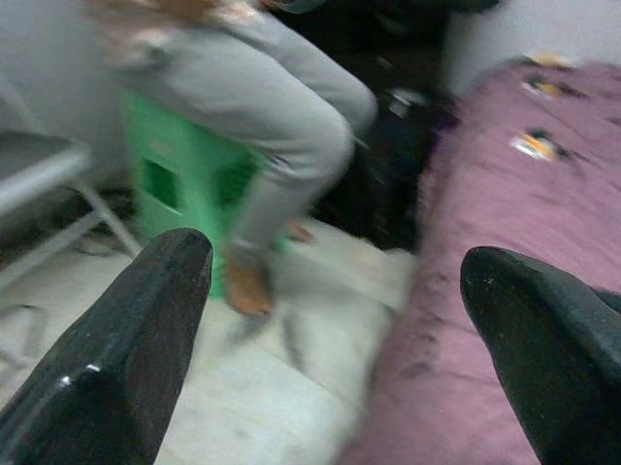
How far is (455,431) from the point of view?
42.2 centimetres

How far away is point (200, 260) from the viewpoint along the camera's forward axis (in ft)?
0.31

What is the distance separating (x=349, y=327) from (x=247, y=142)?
0.55 meters

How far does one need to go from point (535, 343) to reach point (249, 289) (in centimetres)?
96.1

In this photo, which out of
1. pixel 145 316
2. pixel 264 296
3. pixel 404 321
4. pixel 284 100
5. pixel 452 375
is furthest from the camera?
pixel 264 296

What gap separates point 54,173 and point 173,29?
1.451ft

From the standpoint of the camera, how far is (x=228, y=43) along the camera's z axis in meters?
0.76

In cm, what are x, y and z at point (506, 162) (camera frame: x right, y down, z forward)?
(41.7, -15.1, 84.4)

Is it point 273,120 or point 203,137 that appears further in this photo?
point 203,137

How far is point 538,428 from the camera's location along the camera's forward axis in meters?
0.07

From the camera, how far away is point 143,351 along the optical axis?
0.206 feet

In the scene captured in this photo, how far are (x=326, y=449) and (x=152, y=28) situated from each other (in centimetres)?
89.7

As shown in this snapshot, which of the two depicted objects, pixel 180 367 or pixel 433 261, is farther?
pixel 433 261

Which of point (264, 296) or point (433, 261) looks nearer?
point (433, 261)

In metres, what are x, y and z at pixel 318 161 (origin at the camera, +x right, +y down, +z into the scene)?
(0.013, -0.134, 0.741)

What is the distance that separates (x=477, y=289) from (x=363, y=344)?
952mm

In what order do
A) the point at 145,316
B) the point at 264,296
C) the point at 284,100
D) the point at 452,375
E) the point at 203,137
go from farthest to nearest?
the point at 264,296 > the point at 203,137 > the point at 284,100 > the point at 452,375 > the point at 145,316

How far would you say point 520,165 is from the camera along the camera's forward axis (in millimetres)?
838

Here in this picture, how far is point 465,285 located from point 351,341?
944 millimetres

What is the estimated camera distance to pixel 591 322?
2.49 inches

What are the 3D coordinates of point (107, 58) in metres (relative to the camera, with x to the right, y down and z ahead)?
(-0.414, -0.354, 0.801)

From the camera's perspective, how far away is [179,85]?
2.484ft

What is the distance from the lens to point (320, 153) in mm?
735
